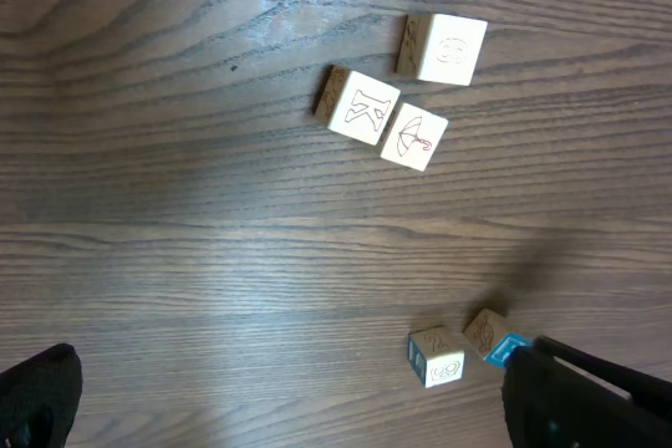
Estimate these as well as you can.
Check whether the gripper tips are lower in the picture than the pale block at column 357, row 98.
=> Yes.
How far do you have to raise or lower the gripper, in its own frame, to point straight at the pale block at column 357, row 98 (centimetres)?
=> The gripper should go 4.0 cm up.
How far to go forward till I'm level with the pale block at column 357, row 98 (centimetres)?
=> 13.5 cm ahead.
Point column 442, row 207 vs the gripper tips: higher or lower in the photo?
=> In the photo, point column 442, row 207 appears higher than the gripper tips.
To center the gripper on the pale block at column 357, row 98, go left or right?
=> Confirmed: right.
